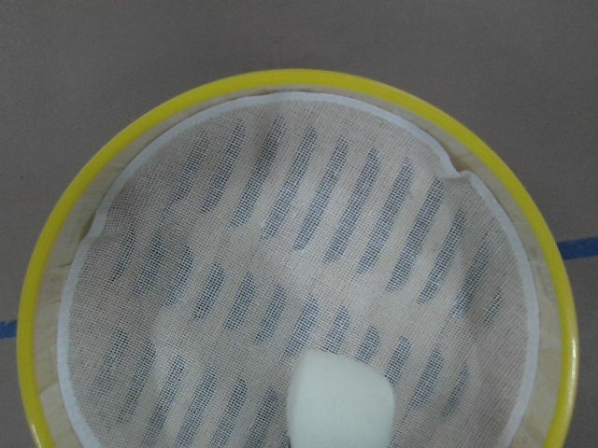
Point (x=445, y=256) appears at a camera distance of 20.1 cm.
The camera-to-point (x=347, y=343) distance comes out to 20.7 cm.
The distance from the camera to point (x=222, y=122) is 19.0 cm.
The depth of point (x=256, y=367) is 20.9 cm.
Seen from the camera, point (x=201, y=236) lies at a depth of 20.5 cm.
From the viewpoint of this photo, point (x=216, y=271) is 20.6 cm away.
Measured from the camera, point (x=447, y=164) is 18.6 cm away.
